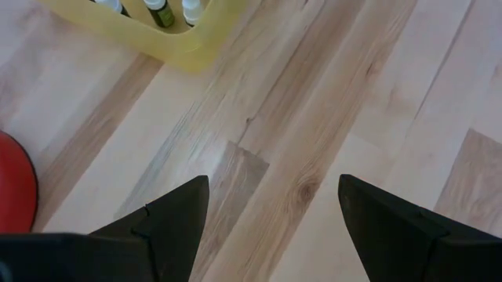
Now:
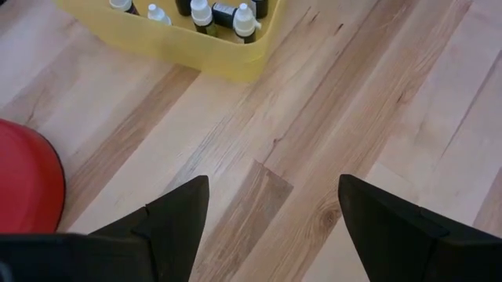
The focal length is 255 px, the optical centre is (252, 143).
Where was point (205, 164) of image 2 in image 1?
[179, 148]
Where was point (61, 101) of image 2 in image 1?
[25, 97]
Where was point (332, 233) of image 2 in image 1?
[309, 206]
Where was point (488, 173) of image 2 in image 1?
[457, 135]
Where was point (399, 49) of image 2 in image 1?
[367, 19]
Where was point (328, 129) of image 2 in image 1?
[300, 104]
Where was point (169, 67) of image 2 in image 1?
[135, 55]
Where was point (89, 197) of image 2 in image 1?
[63, 192]
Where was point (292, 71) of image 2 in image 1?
[261, 49]
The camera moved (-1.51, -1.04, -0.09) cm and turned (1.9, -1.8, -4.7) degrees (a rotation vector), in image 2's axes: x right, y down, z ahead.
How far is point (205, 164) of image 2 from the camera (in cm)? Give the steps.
In image 1: (179, 148)
Lens distortion: small
With the camera's turn undone = (179, 148) rotated by (-1.9, 1.8, 4.7) degrees = (187, 151)
Shift in x = 187 - 205 = -18 px
Pixels from centre = 187 - 252 = -65 px
Depth = (focal length * move right - pixels from centre * move ahead) / shift = (255 * (-1.51) - (-65) * (-0.09)) / (-18) = (-385.05 - 5.85) / (-18) = -390.9 / (-18) = 21.7 cm
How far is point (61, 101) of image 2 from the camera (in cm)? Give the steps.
In image 1: (25, 97)
Lens distortion: small
With the camera's turn undone = (25, 97) rotated by (-1.9, 1.8, 4.7) degrees = (44, 89)
Shift in x = 44 - 61 = -17 px
Pixels from centre = 44 - 252 = -208 px
Depth = (focal length * move right - pixels from centre * move ahead) / shift = (255 * (-1.51) - (-208) * (-0.09)) / (-17) = (-385.05 - 18.72) / (-17) = -403.77 / (-17) = 23.8 cm
